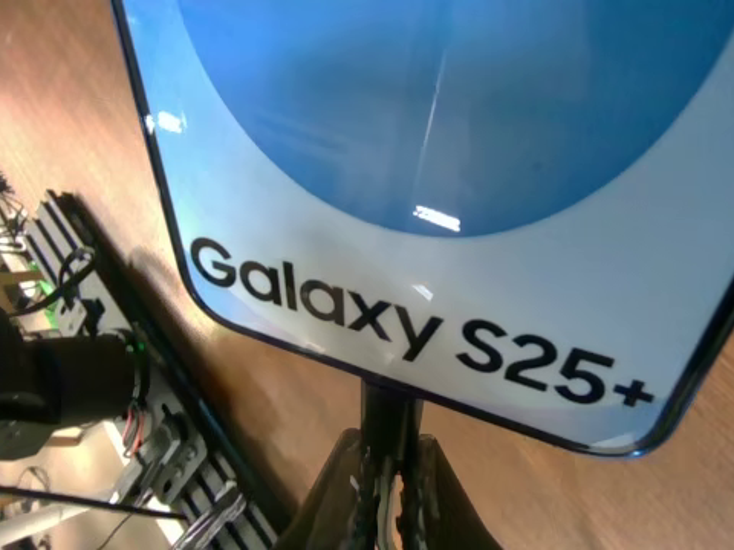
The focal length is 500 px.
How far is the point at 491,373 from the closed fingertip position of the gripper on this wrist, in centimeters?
3.4

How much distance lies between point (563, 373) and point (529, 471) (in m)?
0.216

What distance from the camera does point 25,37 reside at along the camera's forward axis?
53.0 centimetres

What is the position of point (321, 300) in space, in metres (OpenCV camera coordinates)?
(-0.007, 0.004, 0.076)

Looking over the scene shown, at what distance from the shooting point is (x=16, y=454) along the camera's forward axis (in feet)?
1.013

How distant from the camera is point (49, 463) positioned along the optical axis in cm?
197.2

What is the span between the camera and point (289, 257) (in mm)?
74

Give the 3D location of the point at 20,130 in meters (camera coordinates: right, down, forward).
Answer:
(-0.355, -0.149, 0.529)

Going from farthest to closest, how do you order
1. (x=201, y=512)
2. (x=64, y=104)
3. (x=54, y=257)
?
(x=64, y=104) > (x=54, y=257) > (x=201, y=512)

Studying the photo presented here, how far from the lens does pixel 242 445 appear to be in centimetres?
35.6

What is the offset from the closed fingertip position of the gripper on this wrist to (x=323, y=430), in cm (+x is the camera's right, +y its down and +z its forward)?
(-3.3, 6.5, 22.6)

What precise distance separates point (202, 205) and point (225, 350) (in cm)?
30.9

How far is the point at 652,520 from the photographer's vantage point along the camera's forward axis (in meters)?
0.223

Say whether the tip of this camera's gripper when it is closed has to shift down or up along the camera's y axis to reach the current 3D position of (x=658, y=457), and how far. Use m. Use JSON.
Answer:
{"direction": "down", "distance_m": 0.051}

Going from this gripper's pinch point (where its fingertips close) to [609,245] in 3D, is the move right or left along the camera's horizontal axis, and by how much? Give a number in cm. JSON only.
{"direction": "right", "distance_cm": 2.2}

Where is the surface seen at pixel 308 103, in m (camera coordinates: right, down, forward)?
(-0.007, -0.021, 0.062)

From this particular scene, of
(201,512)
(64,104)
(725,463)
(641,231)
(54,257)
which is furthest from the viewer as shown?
(64,104)

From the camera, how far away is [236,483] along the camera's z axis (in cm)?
32.8

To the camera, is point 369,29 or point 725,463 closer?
point 369,29

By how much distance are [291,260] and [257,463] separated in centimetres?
31.2

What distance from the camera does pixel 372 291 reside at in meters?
0.071

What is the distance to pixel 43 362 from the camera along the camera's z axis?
0.321m

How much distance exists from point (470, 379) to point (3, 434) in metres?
0.314

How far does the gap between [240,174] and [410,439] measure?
0.051 meters

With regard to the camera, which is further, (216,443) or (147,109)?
(216,443)

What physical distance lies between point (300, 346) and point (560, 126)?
0.168ft

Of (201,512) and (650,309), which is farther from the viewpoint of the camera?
(201,512)
